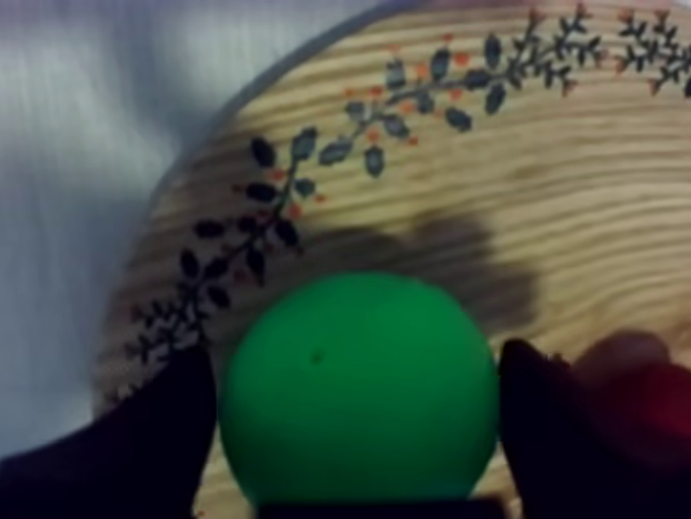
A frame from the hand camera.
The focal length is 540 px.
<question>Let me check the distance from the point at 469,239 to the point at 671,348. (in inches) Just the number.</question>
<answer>3.9</answer>
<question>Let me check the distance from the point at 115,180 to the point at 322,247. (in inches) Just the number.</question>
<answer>2.5</answer>
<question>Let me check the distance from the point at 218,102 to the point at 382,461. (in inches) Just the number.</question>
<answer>3.9</answer>
